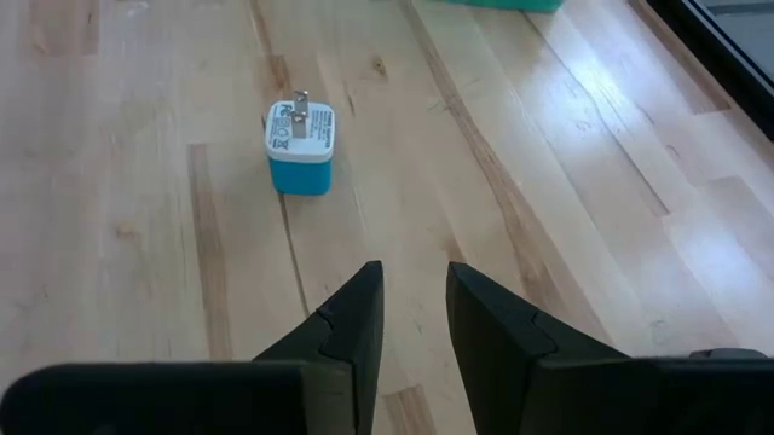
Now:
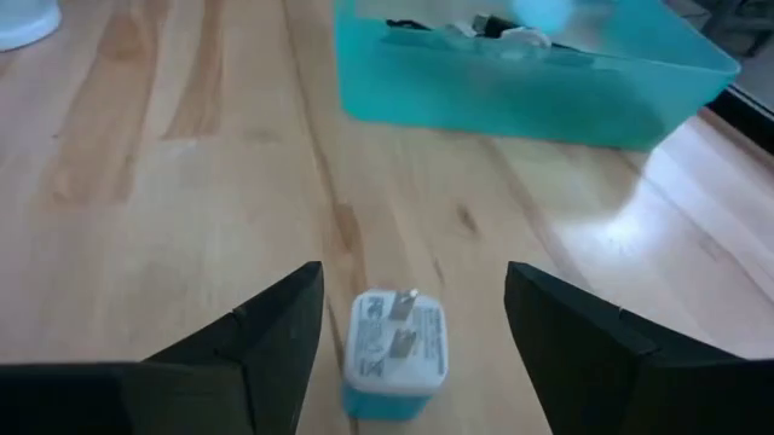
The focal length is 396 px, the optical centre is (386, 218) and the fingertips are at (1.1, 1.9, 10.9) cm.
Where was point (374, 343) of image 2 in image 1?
[283, 130]
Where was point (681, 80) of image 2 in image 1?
out of view
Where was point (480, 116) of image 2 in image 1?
out of view
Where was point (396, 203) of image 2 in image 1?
[320, 54]
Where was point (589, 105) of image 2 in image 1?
out of view
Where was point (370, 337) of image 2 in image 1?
[281, 127]
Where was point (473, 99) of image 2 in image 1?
out of view
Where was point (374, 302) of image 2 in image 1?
[285, 107]
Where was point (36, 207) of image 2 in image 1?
[24, 59]
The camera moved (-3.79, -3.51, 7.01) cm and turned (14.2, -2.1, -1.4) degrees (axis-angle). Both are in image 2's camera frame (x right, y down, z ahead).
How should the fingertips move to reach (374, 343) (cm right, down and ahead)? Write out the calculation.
In image 1: (283, 130)
Lens distortion: small
With the camera's turn undone = (283, 130) rotated by (-14.2, 2.1, 1.4) degrees = (302, 228)
Disparity in y = 228 - 343 = -115 px
Pixels from centre = 228 - 218 = 10 px
Depth = (focal length * move down - pixels from centre * move ahead) / disparity = (396 * (-3.51) - 10 * 7.01) / (-115) = (-1389.96 - 70.1) / (-115) = -1460.06 / (-115) = 12.7 cm
Right of the camera = (x - centre x) * depth / focal length = (374 - 386) * 12.7 / 396 = -0.4 cm
Down from the camera = (y - centre y) * depth / focal length = (343 - 218) * 12.7 / 396 = 4.0 cm
Offset = (right, down, depth) - fingertips = (-0.4, 4.0, 12.7) - (1.1, 1.9, 10.9) = (-1.5, 2.1, 1.8) cm
Between the fingers? no
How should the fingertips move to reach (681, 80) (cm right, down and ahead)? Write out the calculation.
In image 1: out of view, so can't triangulate
Depth ≈ 24.3 cm
Right of the camera ≈ 18.4 cm
Down from the camera ≈ -8.6 cm
Offset = (right, down, depth) - fingertips = (18.4, -8.6, 24.3) - (1.1, 1.9, 10.9) = (17.3, -10.5, 13.4) cm
Between the fingers? no
